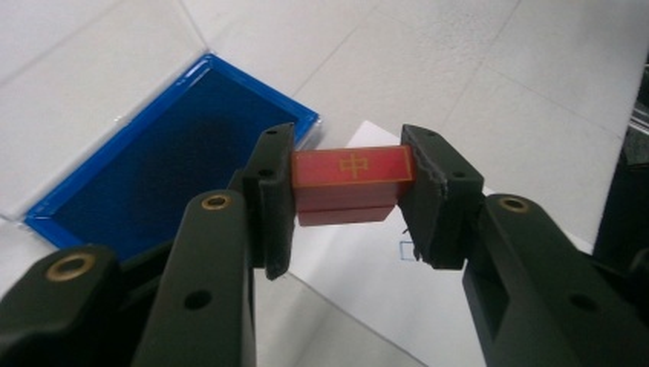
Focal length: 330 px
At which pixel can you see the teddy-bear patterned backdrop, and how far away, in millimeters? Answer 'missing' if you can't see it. missing
Locate the small red stamp block with one point. Answer 'missing' if you can't see it. <352, 178>
Which one is farther, camera-wise: the spot at <446, 227> or the paper at <368, 282>? Answer 'missing' if you can't see it. the paper at <368, 282>
Give me the range from the camera to the spot at <332, 216>. Report lengths in millimeters. Roughly is fine. about 117 millimetres
